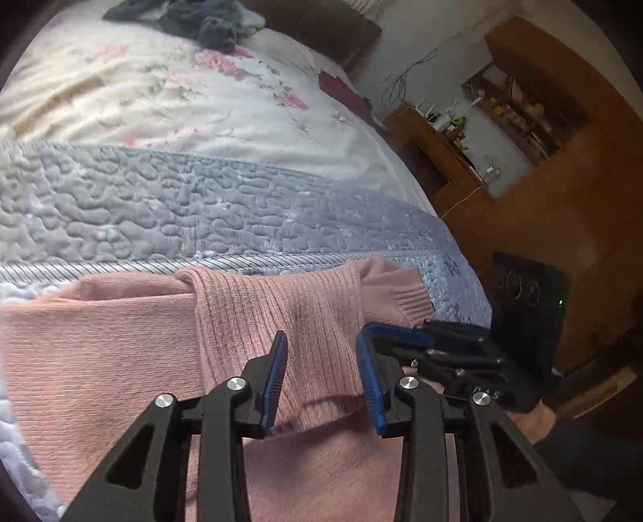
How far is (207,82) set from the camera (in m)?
0.348

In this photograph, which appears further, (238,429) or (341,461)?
(341,461)

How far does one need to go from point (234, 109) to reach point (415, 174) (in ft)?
5.604

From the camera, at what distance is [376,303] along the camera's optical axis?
0.285 meters

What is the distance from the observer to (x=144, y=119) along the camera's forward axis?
21.7 centimetres

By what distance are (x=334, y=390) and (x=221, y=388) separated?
0.127m

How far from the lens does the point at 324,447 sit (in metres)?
0.164

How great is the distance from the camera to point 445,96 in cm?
171.1

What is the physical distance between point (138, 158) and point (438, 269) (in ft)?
1.774

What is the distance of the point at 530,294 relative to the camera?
130mm

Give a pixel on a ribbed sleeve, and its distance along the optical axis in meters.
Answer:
(273, 304), 0.183 meters

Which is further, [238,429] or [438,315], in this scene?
[438,315]

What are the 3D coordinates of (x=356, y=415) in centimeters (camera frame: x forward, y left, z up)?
(19.8, -3.1, -13.2)

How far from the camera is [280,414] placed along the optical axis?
142mm

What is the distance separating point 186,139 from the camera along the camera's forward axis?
0.850 feet

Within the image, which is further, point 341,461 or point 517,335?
point 341,461

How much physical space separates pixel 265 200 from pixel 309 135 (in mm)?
277

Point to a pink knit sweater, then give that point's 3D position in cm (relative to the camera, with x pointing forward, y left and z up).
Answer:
(120,353), at (10.9, 12.5, -5.0)

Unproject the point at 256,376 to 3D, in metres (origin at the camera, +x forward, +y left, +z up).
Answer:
(0.087, 0.025, -0.040)

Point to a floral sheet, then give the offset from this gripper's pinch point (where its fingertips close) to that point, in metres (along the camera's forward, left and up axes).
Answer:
(200, 108), offset (0.173, 0.200, 0.305)

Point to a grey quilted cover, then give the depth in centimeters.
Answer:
[180, 208], 21.7 centimeters
